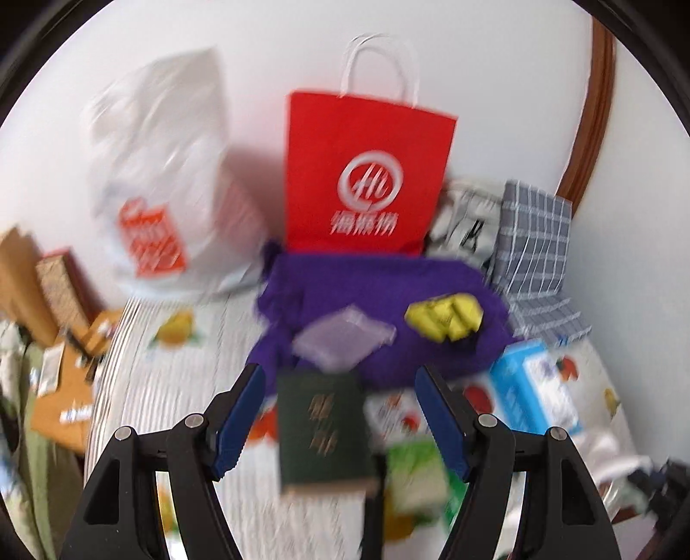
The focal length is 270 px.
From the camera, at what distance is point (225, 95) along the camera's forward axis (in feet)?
0.952

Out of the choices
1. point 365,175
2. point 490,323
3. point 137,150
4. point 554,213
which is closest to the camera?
point 137,150

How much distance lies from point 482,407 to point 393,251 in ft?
0.895

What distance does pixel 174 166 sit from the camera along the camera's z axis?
0.196m

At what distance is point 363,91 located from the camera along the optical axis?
32.8cm

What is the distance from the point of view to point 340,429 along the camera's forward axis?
0.200 m

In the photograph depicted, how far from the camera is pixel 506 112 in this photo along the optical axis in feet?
1.188

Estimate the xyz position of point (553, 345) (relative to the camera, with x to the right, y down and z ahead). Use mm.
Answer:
(363, 79, 342)

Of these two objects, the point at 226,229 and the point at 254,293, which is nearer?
the point at 226,229

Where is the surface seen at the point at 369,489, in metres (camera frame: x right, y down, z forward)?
(0.023, 0.147, 0.167)

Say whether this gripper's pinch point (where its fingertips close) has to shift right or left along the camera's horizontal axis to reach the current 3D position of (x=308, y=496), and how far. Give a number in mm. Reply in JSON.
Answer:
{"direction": "left", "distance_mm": 24}

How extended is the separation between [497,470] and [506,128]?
0.610 metres

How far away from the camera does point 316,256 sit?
39.7 centimetres

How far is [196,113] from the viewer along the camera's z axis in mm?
173

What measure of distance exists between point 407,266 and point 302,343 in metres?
0.219

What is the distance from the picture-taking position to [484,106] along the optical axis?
355mm

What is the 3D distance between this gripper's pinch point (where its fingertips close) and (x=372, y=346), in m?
0.183

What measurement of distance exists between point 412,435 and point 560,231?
517 millimetres

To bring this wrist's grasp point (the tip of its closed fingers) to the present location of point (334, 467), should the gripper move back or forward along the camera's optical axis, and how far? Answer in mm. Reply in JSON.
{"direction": "forward", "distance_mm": 46}

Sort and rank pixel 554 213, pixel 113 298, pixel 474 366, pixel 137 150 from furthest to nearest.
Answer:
pixel 113 298 > pixel 554 213 > pixel 474 366 > pixel 137 150

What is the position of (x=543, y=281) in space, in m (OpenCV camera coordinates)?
(0.430, -0.039, 0.443)

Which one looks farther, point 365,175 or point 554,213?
point 554,213

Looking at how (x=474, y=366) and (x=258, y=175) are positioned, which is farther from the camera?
(x=258, y=175)

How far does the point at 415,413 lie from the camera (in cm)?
27.3

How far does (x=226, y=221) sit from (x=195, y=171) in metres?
0.075

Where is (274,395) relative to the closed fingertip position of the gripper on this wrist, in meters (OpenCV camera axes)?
(-0.069, 0.066, 0.130)

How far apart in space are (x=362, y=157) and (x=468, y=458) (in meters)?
0.333
